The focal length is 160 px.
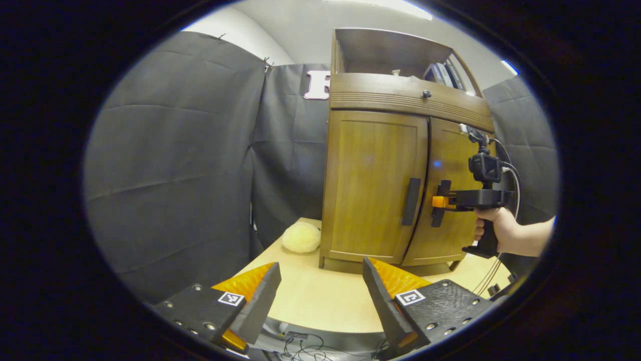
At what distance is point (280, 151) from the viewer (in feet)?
3.377

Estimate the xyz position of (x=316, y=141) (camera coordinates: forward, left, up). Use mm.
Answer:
(1002, 16, 298)

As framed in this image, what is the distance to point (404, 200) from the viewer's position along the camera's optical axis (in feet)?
1.406

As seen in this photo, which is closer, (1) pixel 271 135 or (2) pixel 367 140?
(2) pixel 367 140

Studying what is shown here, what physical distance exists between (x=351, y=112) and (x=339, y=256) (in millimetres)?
547

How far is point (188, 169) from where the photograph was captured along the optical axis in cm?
59.0

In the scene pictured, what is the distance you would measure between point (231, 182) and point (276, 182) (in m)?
0.319

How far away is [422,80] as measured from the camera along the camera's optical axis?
34.7 cm

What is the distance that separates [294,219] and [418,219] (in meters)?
0.857

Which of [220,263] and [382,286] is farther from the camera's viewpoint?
[220,263]

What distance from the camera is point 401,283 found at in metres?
0.087

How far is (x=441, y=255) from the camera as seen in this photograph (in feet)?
1.272

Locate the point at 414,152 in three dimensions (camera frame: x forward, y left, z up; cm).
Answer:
(40.0, -27.8, 9.8)

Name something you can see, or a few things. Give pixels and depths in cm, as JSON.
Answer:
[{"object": "cabinet", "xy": [370, 175], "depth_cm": 45.0}]

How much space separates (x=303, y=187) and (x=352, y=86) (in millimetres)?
765

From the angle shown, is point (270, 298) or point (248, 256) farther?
point (248, 256)

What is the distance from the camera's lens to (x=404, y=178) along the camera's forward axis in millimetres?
420

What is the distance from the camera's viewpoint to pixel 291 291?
16.39 inches
